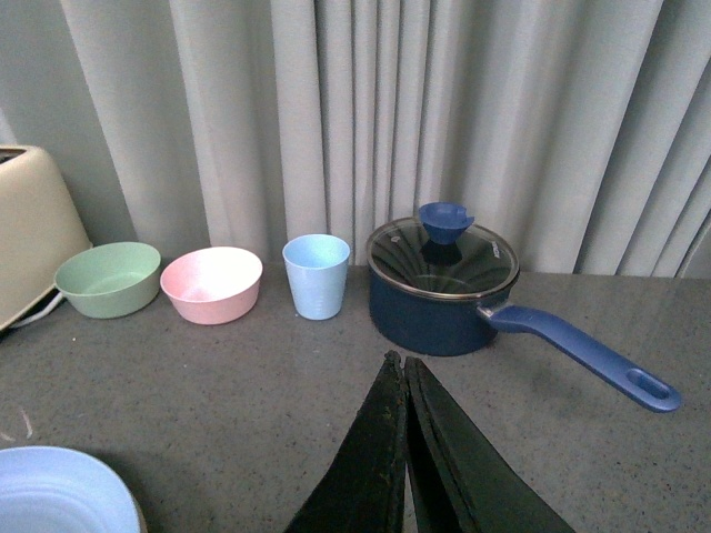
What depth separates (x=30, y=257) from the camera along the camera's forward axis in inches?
20.12

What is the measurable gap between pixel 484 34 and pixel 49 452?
0.565m

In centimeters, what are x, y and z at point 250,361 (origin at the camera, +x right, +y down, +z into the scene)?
(-11.1, 9.5, 46.7)

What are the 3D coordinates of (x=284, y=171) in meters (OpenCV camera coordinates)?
(-0.089, -0.125, 0.552)

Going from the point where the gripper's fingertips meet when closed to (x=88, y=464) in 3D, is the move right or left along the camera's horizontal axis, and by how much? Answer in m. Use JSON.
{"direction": "left", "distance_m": 0.203}

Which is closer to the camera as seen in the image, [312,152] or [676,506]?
[676,506]

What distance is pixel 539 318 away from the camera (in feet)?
1.267

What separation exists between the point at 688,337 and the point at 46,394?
2.289 ft

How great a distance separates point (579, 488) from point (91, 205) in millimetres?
664

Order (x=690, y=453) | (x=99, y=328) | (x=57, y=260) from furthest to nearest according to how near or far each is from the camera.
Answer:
1. (x=57, y=260)
2. (x=99, y=328)
3. (x=690, y=453)

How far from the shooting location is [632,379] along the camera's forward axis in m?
0.320

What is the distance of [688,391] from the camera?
1.453 ft

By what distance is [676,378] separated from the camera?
45.9cm

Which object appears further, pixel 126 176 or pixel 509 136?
pixel 126 176

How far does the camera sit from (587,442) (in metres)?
0.388

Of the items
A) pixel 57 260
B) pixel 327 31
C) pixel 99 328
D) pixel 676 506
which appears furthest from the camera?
pixel 57 260

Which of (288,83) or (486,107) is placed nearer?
(288,83)

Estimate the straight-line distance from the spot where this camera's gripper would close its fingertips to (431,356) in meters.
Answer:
0.390

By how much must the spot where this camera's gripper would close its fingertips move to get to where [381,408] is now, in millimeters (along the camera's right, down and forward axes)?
(-3, 2, -21)

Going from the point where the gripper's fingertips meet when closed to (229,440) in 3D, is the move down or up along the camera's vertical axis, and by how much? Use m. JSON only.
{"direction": "down", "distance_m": 0.124}

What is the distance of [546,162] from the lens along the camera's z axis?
0.568m

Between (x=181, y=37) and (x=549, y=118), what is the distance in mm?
429

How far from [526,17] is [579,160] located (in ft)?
0.585

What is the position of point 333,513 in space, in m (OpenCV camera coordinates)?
(-0.003, 0.032, 0.058)

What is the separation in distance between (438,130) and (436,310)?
0.218 m

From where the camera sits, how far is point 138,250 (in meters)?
0.591

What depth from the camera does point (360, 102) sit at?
490 millimetres
